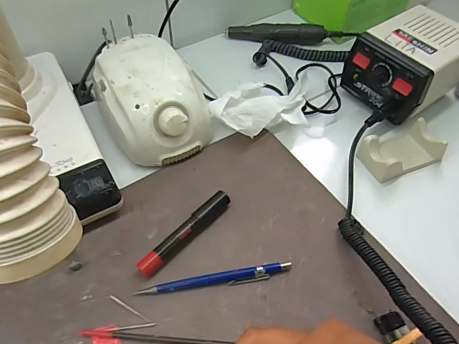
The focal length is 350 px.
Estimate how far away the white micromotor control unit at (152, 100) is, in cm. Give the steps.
Edge pixels: (123, 38), (174, 162)
True size parallel to the image plane: about 15.3 cm
Size in the image = sqrt((174 - 123)^2 + (162 - 38)^2) = 134 px
Distance from the camera = focal length * true size / size in the image = 350 * 15.3 / 134 = 40.0 cm
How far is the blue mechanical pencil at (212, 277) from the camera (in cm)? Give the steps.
Edge pixels: (133, 293), (292, 266)
True size parallel to the image plane: about 14.4 cm
Size in the image = sqrt((292 - 133)^2 + (293 - 266)^2) = 161 px
Distance from the camera = focal length * true size / size in the image = 350 * 14.4 / 161 = 31.3 cm
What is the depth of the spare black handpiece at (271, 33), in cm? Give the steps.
Edge pixels: (227, 34), (326, 34)
True size parallel to the image plane: about 14.8 cm
Size in the image = 326 - 227 = 99 px
Distance from the camera = focal length * true size / size in the image = 350 * 14.8 / 99 = 52.3 cm
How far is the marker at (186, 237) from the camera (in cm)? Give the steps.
Edge pixels: (140, 273), (227, 195)
True size parallel to the image plane: about 11.2 cm
Size in the image = sqrt((227 - 140)^2 + (273 - 195)^2) = 117 px
Distance from the camera = focal length * true size / size in the image = 350 * 11.2 / 117 = 33.5 cm
